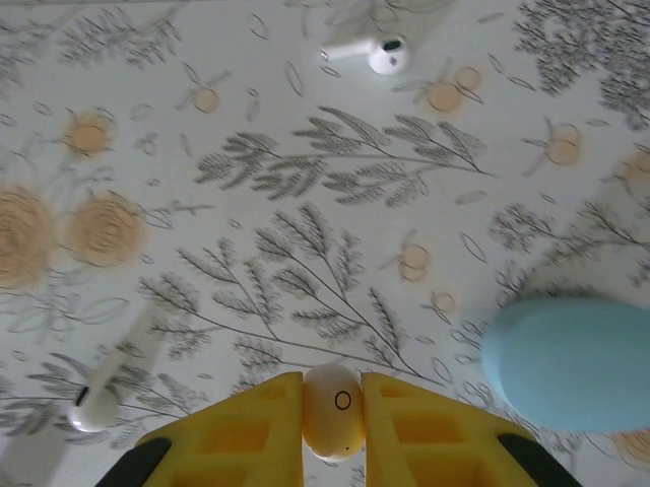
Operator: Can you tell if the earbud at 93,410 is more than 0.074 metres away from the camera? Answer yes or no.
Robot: yes
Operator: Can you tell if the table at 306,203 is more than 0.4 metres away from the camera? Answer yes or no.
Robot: no
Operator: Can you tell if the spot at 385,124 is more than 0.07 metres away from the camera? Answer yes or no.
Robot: yes
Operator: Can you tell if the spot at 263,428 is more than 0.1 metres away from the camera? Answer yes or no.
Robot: no
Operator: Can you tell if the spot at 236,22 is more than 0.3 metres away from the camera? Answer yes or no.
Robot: no
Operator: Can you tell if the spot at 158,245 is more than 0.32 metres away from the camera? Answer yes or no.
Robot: no
